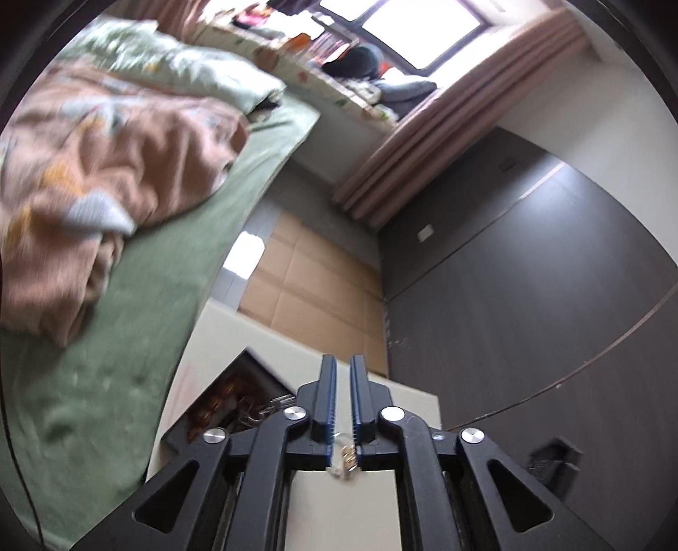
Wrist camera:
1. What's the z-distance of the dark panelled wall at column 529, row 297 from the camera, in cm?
About 70.4 cm.
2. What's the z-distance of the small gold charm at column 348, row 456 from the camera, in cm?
About 28.2 cm.
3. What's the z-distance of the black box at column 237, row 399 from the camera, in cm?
About 22.6 cm.
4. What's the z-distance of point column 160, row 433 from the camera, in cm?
About 16.9 cm.
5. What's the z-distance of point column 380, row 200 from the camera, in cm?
About 157.5 cm.
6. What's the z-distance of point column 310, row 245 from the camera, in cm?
About 126.6 cm.
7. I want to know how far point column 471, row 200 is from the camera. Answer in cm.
About 115.2 cm.
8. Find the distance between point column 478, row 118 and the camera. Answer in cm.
About 110.6 cm.
